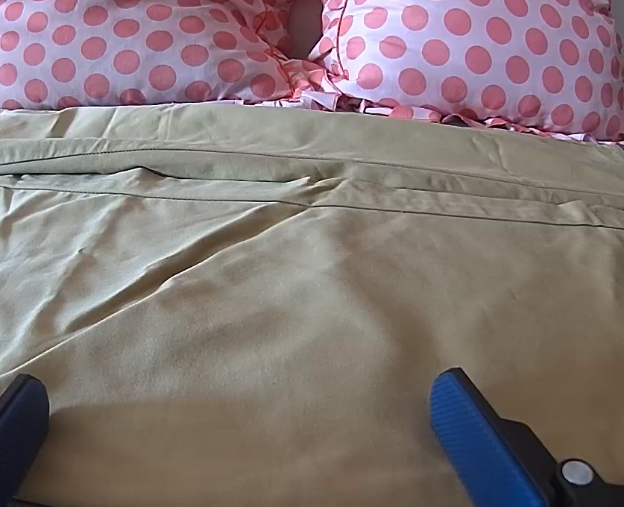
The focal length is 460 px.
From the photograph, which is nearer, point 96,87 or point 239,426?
point 239,426

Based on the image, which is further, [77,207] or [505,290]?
[77,207]

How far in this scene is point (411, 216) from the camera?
227 mm

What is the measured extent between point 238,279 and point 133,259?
47 millimetres

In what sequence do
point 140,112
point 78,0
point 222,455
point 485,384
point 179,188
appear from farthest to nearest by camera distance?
point 78,0 → point 140,112 → point 179,188 → point 485,384 → point 222,455

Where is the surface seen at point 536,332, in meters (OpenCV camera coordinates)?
(0.082, 0.028, 0.150)

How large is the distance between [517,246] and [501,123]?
28.3cm

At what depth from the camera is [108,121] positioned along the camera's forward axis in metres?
0.352

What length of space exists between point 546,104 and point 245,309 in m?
0.430

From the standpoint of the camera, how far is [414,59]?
426 mm

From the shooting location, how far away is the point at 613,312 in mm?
161

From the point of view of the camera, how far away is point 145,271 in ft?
0.544

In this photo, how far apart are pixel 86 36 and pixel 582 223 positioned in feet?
1.602

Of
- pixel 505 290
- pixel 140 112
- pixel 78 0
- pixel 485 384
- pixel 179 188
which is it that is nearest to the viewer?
pixel 485 384

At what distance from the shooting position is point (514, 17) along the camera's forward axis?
399 millimetres

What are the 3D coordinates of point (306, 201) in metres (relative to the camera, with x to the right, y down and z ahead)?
(-0.003, -0.026, 0.232)

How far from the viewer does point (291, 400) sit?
0.388 feet

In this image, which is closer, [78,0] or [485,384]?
[485,384]

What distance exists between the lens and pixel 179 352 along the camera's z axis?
0.131m

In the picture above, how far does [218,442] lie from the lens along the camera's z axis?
10.4 cm

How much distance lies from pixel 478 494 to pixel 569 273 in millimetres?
139

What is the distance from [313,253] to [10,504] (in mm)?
142

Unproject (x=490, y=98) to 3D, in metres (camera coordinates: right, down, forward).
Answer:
(0.188, -0.156, 0.432)
